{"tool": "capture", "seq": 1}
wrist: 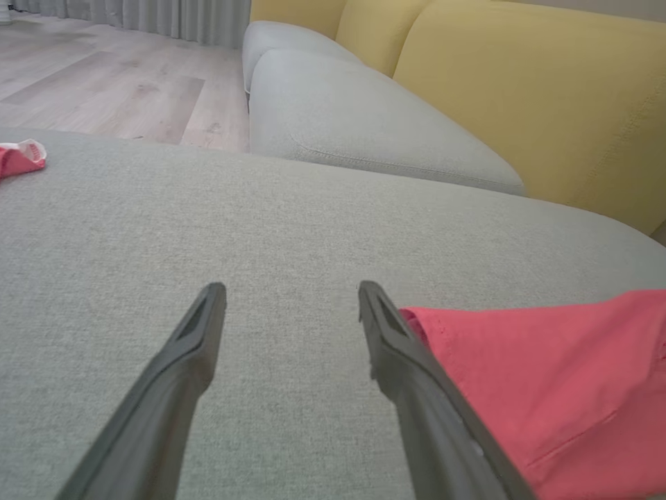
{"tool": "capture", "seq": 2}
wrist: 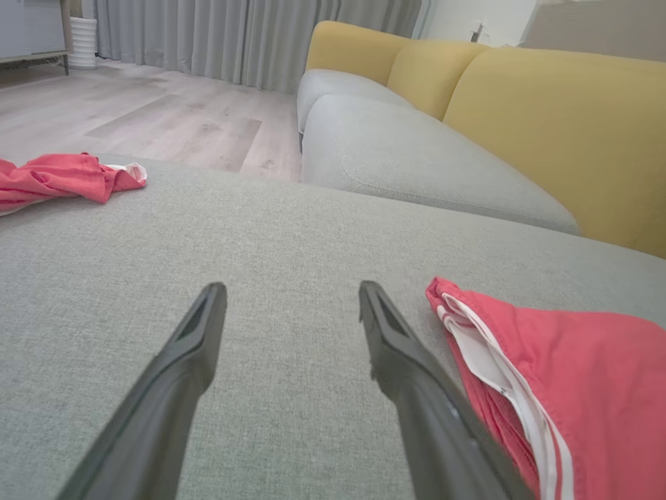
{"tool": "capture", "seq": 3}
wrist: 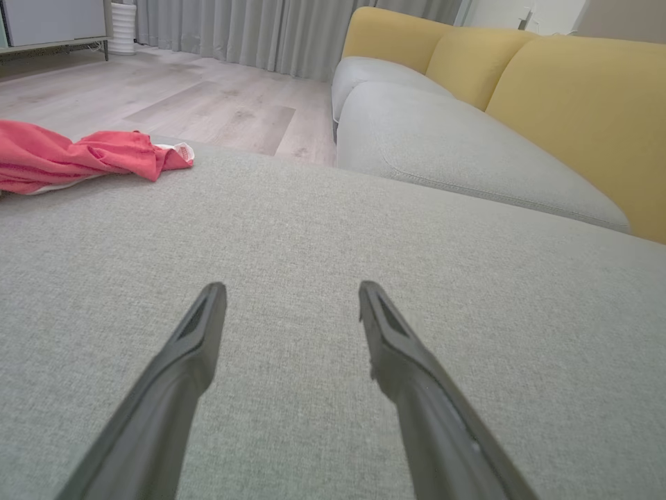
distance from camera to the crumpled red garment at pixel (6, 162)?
23.6 cm
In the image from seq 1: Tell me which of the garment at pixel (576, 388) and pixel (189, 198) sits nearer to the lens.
The garment at pixel (576, 388)
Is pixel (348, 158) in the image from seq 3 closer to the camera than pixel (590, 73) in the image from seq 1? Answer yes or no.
No
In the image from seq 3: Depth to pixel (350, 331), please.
21.9 cm
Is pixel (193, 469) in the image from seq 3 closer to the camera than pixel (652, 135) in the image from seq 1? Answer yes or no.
Yes
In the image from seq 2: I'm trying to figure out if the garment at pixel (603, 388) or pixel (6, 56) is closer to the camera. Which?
The garment at pixel (603, 388)
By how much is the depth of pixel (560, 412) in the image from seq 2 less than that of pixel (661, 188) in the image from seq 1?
54.9 cm
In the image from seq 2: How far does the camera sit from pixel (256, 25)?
321.3 cm
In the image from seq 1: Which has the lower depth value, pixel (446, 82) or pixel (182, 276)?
Pixel (182, 276)
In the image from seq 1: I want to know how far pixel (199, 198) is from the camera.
29.5 cm
